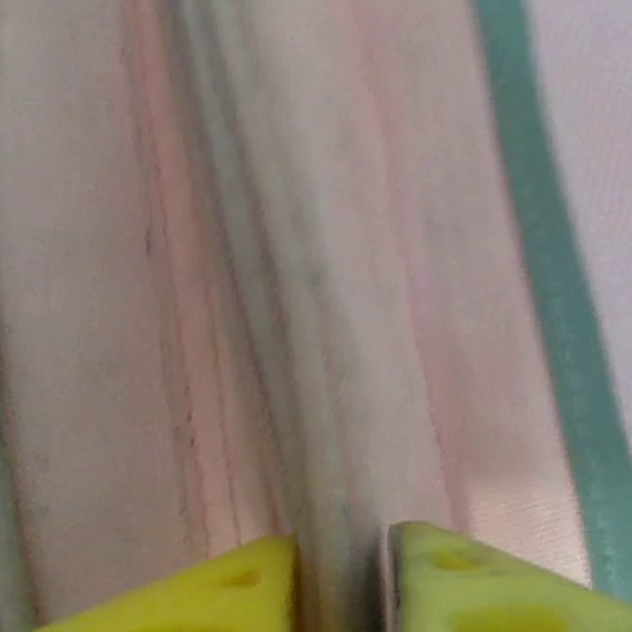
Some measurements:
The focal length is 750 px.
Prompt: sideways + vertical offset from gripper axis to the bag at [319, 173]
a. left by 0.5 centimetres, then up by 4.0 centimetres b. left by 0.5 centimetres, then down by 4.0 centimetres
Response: a

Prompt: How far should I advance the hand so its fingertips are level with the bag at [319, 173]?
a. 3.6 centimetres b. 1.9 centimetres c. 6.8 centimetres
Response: a

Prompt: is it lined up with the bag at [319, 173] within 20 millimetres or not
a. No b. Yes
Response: a

